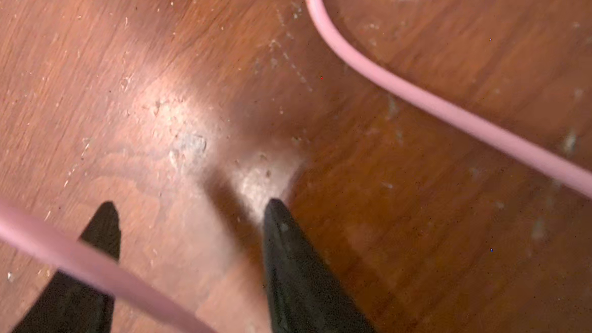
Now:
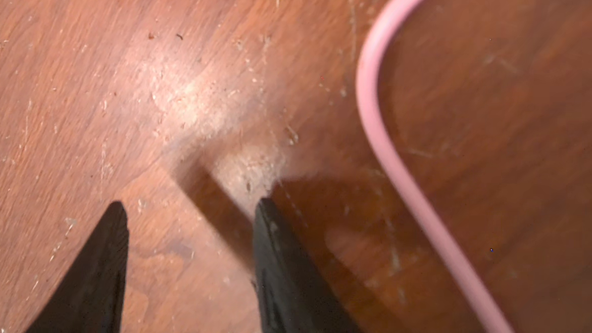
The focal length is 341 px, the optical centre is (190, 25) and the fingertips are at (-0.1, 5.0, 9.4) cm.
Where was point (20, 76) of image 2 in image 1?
[48, 11]
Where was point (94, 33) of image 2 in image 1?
out of view
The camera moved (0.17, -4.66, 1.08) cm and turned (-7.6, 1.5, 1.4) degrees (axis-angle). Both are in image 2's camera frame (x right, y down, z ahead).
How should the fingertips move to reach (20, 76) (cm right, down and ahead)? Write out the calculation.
In image 1: (48, 11)
Lens distortion: small
Corrected for the turn = (48, 11) rotated by (7.6, -1.5, -1.4) degrees = (34, -32)
Parallax in y = -32 - 76 = -108 px
Pixels from centre = -32 - 25 = -57 px
Depth = (focal length · move down - pixels from centre · move ahead) / parallax = (341 · (-4.66) - (-57) · 1.08) / (-108) = (-1589.06 - (-61.56)) / (-108) = -1527.5 / (-108) = 14.1 cm
Right of the camera = (x - centre x) · depth / focal length = (20 - 190) · 14.1 / 341 = -7.0 cm
Down from the camera = (y - centre y) · depth / focal length = (76 - 25) · 14.1 / 341 = 2.1 cm
From the fingertips = (right, down, depth) - fingertips = (-7.0, 2.1, 14.1) - (-0.1, 5.0, 9.4) = (-6.9, -2.9, 4.7) cm
Between the fingers? no
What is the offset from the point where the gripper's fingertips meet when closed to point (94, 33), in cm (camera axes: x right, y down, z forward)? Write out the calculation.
In image 1: out of view, so can't triangulate
Depth by eye ≈ 12.6 cm
Right of the camera = (x - centre x) · depth / focal length = (94 - 190) · 12.6 / 341 = -3.5 cm
Down from the camera = (y - centre y) · depth / focal length = (33 - 25) · 12.6 / 341 = 0.3 cm
From the fingertips = (right, down, depth) - fingertips = (-3.5, 0.3, 12.6) - (-0.1, 5.0, 9.4) = (-3.4, -4.7, 3.2) cm
Between the fingers? no
